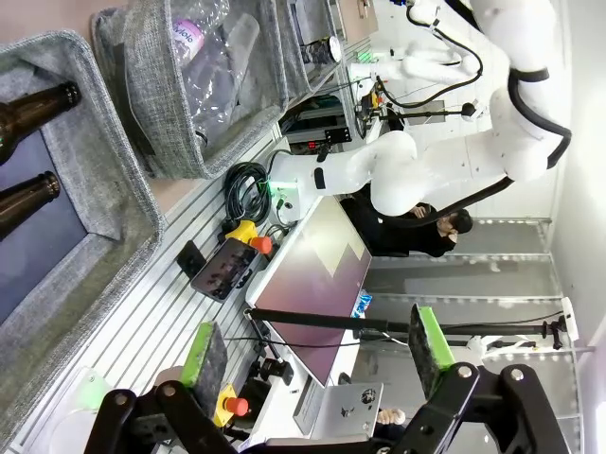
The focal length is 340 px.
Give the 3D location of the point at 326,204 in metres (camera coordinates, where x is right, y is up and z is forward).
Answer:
(0.078, 0.094, 1.173)

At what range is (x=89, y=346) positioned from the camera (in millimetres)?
434

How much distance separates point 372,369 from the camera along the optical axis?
2.909 m

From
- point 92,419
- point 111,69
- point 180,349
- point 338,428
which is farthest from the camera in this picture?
point 338,428

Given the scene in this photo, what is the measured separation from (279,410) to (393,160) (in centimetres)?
67.3

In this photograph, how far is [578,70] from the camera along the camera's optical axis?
2.173 meters

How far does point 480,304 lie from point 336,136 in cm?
231.6

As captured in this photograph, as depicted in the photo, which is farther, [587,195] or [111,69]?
[587,195]

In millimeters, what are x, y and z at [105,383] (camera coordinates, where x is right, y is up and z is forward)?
(-314, -241, 445)

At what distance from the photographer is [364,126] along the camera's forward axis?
2010mm

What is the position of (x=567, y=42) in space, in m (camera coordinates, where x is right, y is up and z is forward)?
(2.406, 1.733, 2.083)

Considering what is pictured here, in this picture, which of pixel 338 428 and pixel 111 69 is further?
pixel 338 428

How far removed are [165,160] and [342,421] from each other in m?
0.916

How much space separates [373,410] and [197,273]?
2.185 feet

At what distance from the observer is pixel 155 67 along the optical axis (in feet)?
0.917

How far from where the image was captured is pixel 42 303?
24.6cm

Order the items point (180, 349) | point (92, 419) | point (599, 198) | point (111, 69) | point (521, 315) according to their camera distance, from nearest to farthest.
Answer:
point (111, 69)
point (92, 419)
point (180, 349)
point (599, 198)
point (521, 315)

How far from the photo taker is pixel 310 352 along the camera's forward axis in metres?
0.908

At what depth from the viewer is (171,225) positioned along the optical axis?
2.037 ft

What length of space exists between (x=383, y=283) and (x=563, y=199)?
226.4cm

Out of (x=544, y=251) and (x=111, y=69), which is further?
(x=544, y=251)

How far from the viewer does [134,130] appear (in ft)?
1.069

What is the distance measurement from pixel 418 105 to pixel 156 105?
2209mm
